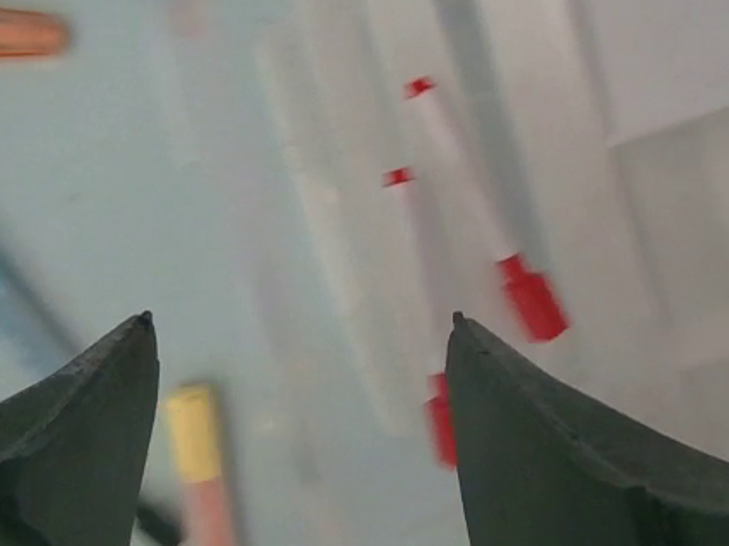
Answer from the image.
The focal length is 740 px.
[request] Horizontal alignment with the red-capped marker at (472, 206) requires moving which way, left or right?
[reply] right
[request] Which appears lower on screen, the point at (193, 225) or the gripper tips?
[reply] the gripper tips
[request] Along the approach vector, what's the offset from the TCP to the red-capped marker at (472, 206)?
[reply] 96 mm
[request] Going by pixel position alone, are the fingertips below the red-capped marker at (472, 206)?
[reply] yes
